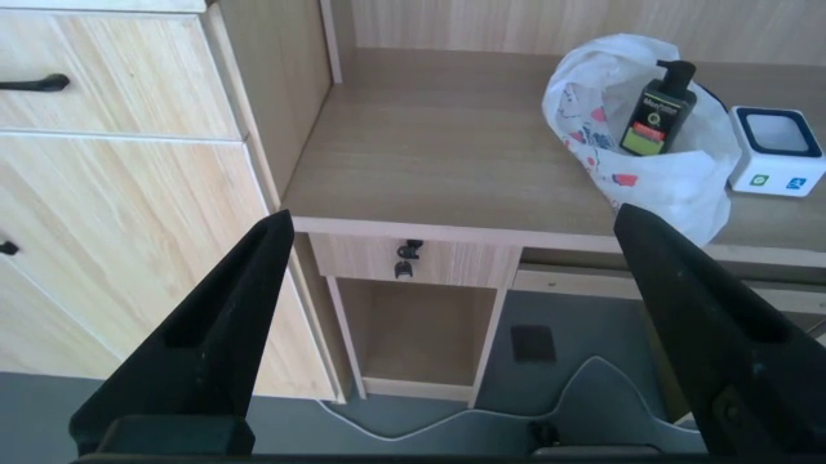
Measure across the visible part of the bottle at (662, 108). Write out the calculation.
Actual size ≈ 6.2 cm
Edges: (640, 97), (684, 119)
Size in the image = √((684 - 640)² + (119 - 97)²) = 49 px
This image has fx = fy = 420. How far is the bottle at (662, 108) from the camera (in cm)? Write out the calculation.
Distance from the camera = focal length · actual size / size in the image = 420 · 6.2 / 49 = 53.1 cm
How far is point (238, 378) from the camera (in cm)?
9.2
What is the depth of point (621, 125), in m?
0.644
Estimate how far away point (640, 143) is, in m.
0.594
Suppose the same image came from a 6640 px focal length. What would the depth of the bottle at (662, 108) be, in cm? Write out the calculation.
Distance from the camera = focal length · actual size / size in the image = 6640 · 6.2 / 49 = 840.2 cm
